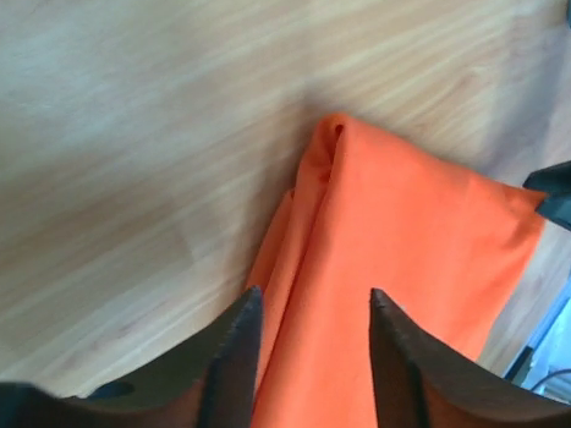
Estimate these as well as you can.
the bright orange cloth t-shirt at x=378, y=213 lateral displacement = right 2.6 cm
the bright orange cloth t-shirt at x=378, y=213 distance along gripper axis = 5.7 cm
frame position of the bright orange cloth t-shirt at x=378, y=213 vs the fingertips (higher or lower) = higher
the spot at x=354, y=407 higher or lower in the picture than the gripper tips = lower
